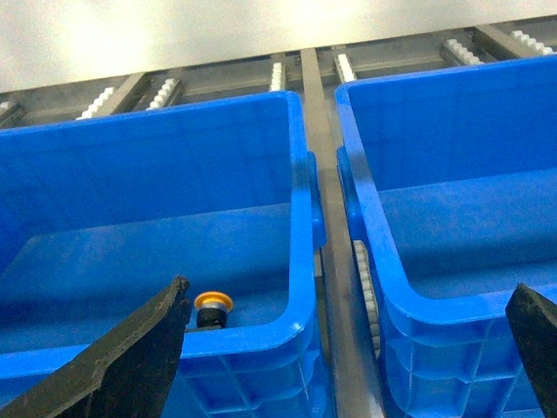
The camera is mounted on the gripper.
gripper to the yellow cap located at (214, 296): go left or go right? Left
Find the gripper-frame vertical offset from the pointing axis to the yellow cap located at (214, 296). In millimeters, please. Down by 206 mm
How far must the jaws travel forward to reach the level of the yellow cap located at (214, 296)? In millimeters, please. 222 mm
